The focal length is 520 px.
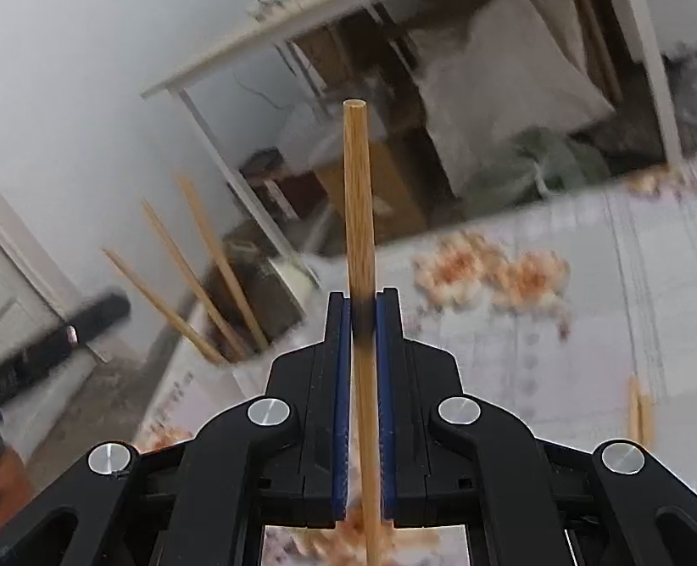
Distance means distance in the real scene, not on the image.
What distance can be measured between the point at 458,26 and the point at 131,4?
4.173 feet

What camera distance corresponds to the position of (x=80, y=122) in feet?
5.092

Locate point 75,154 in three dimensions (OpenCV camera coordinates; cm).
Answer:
(-91.9, -38.9, 153.8)

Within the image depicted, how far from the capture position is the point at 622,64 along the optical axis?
1.421 metres

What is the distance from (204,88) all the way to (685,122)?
1791 mm

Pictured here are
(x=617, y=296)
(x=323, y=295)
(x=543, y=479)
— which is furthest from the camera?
(x=617, y=296)

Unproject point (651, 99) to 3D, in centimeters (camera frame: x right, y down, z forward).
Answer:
(91.9, -51.7, 131.0)

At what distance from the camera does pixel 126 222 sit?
169.9 centimetres

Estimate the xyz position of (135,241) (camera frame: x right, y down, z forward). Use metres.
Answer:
(-0.747, -0.123, 1.721)

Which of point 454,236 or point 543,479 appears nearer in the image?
point 543,479

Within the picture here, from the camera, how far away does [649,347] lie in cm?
34.3

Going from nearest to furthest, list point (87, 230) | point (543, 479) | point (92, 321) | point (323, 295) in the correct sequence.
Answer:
point (543, 479) → point (92, 321) → point (323, 295) → point (87, 230)

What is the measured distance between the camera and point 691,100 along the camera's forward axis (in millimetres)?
1197

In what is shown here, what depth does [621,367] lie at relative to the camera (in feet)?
1.134

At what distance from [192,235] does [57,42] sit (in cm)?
88.0

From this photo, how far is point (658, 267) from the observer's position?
1.260 ft

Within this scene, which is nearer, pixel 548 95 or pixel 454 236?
pixel 454 236

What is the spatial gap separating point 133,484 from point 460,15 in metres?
1.770

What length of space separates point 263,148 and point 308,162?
3.022 feet

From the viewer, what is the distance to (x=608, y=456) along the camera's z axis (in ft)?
0.225

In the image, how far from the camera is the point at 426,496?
2.78 inches

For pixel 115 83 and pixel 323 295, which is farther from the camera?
pixel 115 83

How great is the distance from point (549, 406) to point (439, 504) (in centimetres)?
32.4
